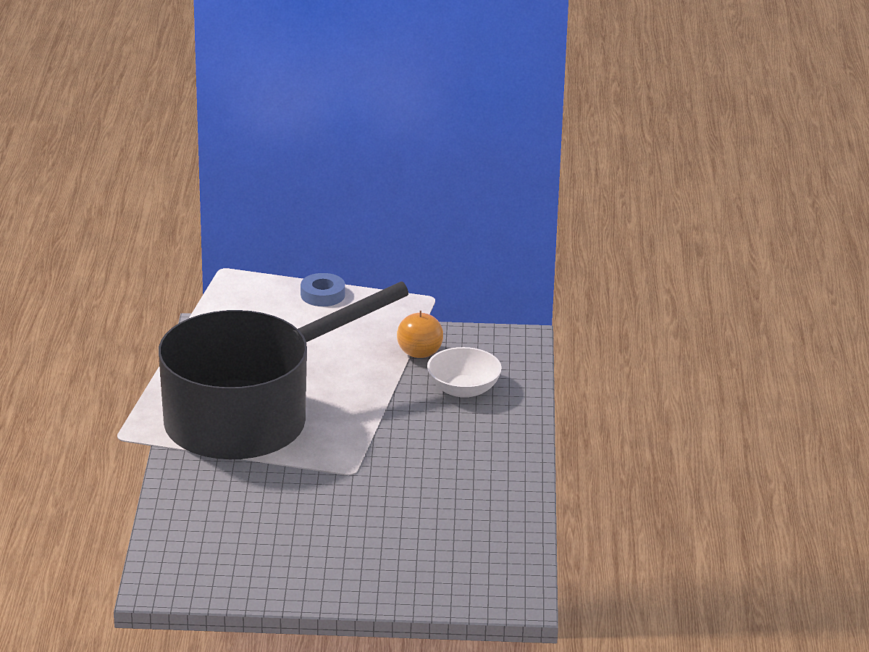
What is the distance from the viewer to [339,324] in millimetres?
3521

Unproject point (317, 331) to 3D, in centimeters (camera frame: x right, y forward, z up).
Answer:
(-16.0, 350.6, -0.7)

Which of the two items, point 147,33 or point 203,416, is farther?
point 147,33

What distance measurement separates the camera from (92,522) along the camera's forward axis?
4.768m

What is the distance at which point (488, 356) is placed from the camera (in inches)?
142.28

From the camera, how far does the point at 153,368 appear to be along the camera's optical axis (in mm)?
5227

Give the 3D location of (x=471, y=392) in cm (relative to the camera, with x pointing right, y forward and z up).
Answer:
(5.2, 354.9, -9.2)

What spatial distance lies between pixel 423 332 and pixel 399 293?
0.098 m

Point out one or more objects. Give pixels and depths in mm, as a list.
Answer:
- bowl [464, 371]: 3625 mm

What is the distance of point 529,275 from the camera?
411.6 cm

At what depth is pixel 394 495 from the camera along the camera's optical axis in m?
3.376

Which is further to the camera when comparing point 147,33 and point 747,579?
point 147,33

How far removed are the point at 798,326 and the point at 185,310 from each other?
4.251ft

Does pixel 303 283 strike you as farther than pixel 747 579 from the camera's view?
No

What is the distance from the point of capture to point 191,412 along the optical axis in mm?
3410

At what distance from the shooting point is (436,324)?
364.1 cm

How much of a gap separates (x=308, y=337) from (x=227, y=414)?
0.586 feet

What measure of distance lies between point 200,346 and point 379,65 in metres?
0.619
